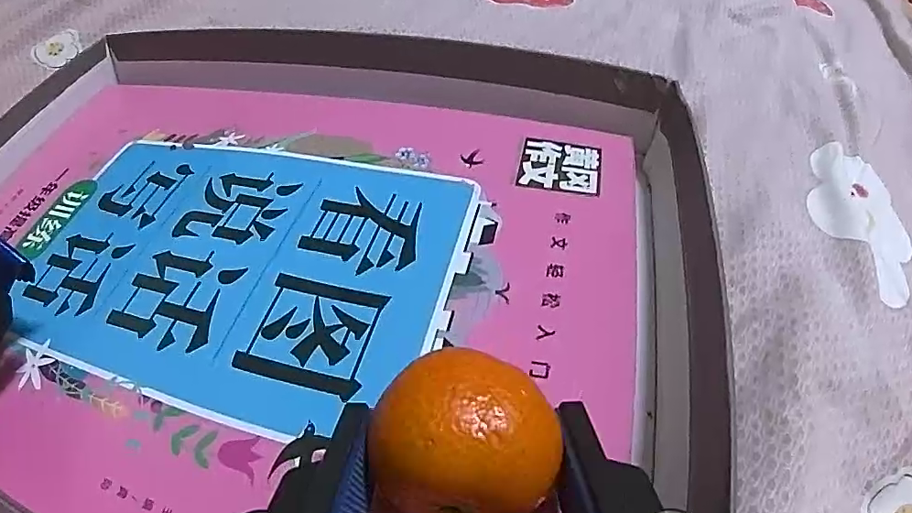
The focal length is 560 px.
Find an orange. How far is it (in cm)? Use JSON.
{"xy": [464, 444], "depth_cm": 9.4}
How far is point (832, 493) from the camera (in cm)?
13.1
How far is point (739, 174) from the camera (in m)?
0.227
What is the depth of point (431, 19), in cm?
31.4
